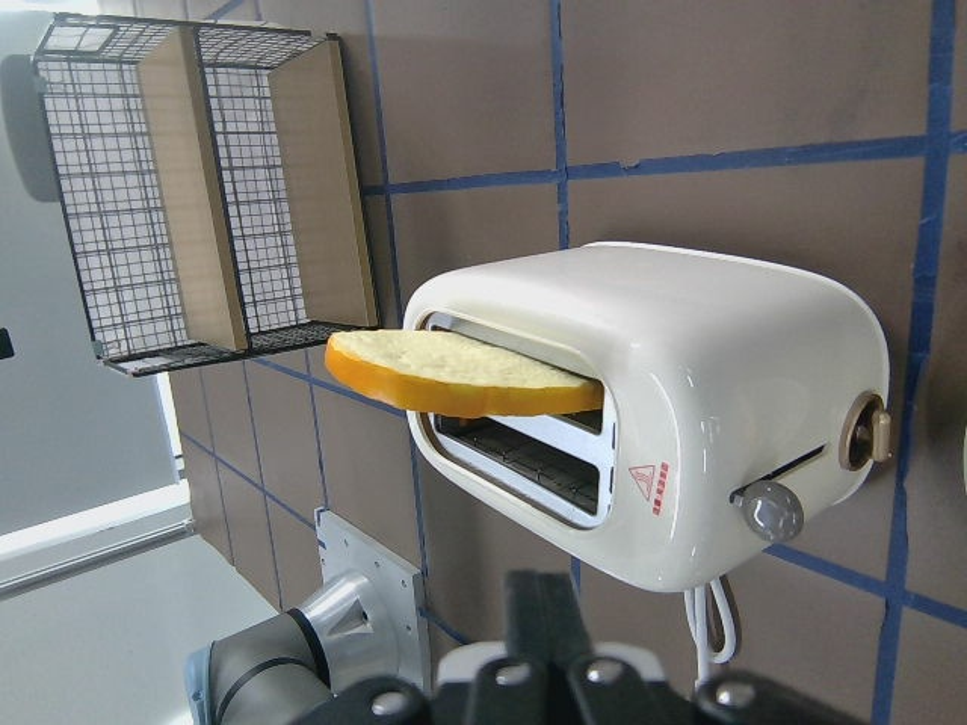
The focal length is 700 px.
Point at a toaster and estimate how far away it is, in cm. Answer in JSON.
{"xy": [741, 422], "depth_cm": 27.0}
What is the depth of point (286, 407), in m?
1.014
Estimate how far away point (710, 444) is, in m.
0.267
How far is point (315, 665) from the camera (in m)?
0.774
